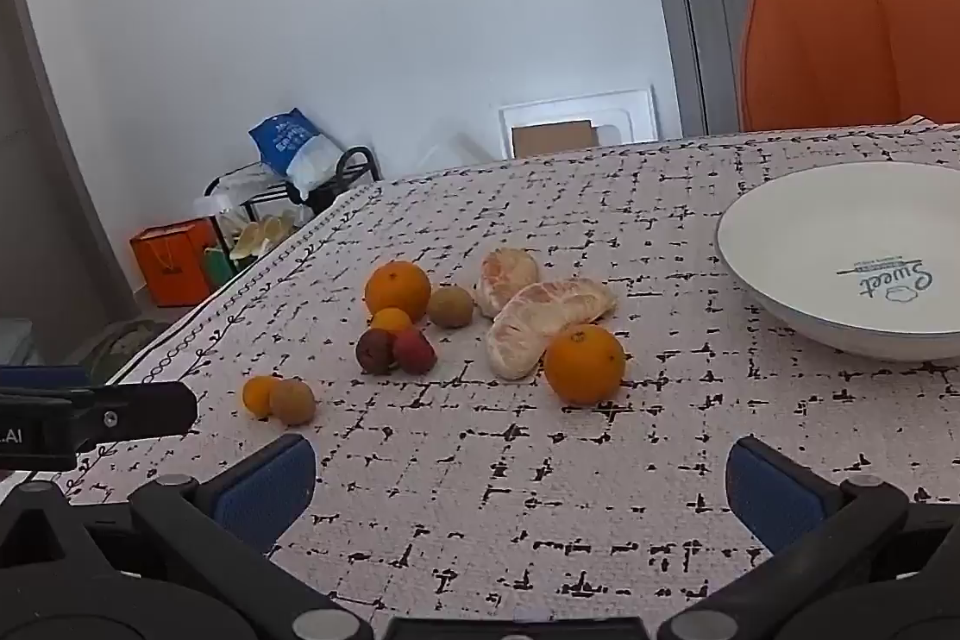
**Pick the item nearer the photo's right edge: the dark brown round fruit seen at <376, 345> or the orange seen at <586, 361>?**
the orange

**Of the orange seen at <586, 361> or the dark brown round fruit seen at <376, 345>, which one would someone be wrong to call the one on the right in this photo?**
the dark brown round fruit

